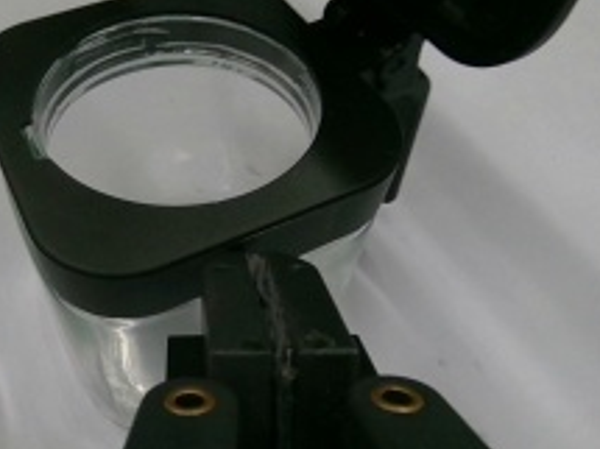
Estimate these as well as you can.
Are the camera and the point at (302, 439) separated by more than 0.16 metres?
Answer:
no
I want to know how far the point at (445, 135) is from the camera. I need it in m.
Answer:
about 0.243 metres
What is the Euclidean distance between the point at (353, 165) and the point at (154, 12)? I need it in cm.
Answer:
about 5.8 centimetres
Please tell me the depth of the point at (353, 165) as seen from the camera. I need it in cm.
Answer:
about 11.0 centimetres
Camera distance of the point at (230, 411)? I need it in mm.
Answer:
about 68 millimetres
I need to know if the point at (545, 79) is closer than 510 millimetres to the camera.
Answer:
yes
